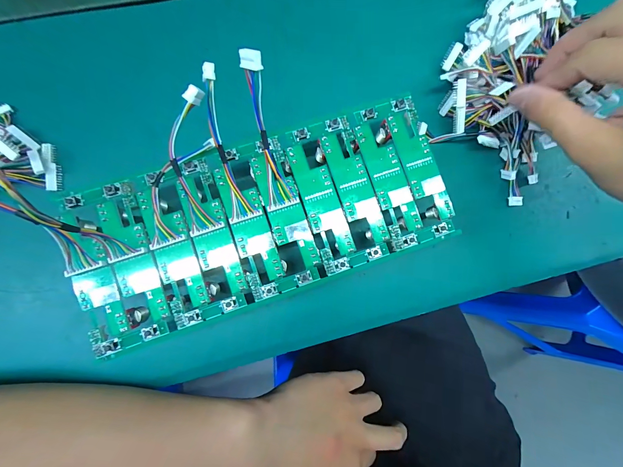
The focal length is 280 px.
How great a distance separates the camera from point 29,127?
21.5 centimetres

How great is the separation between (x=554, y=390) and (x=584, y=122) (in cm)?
114.3

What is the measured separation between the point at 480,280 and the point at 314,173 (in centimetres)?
17.2

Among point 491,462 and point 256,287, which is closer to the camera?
point 256,287

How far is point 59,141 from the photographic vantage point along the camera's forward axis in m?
0.227

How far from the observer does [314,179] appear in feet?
0.626

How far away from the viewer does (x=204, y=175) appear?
0.184 meters

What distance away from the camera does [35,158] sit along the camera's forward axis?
20.5cm

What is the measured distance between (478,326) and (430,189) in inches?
41.25

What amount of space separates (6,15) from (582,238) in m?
0.504

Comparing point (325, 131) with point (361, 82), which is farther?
point (361, 82)

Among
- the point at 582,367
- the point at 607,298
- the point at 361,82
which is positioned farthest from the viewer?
the point at 582,367

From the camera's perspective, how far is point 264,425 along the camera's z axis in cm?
20.2

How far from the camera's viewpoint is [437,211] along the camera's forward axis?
0.645 ft

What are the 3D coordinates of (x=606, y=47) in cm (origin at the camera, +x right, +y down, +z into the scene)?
(16.1, -10.1, 15.2)

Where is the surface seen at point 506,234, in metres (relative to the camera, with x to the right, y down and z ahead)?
(0.171, 0.000, 0.245)

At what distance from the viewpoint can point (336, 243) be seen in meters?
0.191

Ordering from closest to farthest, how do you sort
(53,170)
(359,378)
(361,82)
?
(53,170), (361,82), (359,378)

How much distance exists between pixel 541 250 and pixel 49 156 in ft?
1.352

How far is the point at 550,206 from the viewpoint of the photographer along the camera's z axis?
249 millimetres

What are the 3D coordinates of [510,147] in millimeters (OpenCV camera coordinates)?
(169, -74, 237)

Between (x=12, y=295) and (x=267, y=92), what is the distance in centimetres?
24.0

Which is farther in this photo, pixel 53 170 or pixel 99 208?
pixel 53 170
